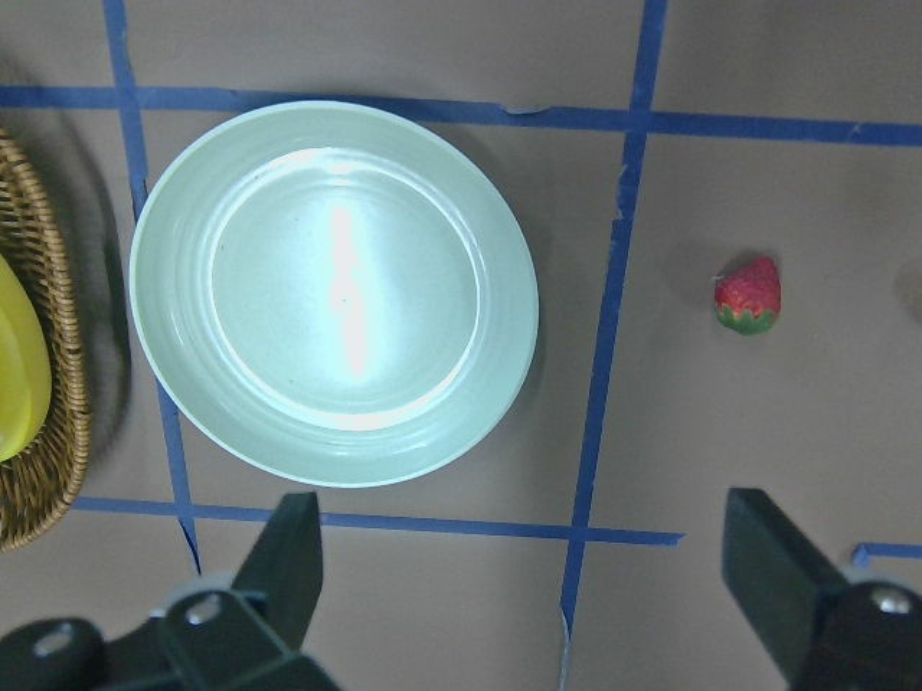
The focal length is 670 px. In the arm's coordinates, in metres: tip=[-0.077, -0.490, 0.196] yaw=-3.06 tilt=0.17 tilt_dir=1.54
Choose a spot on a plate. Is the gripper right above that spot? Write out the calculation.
Plate: pixel (334, 288)
Going straight down, the gripper lands at: (510, 287)
Gap right in the picture ≈ -0.089 m
Gap up in the picture ≈ -0.005 m
Picture right, in the arm's axes = (cos(yaw), sin(yaw)) = (cos(-3.06), sin(-3.06)) = (-0.997, -0.082)
Picture up, in the arm's axes = (-sin(yaw), cos(yaw)) = (0.082, -0.997)
Move = gap right × picture right + gap up × picture up = -0.089 × (-0.997, -0.082) + (-0.005) × (0.082, -0.997) = (0.088, 0.012) m
New position = tip + move = (-0.077, -0.490) + (0.088, 0.012) = (0.011, -0.478) m
Distance to move = √(0.088² + 0.012²) = 0.089 m
Lined up (within 0.02 m)? 0.089 ≥ 0.02, so no
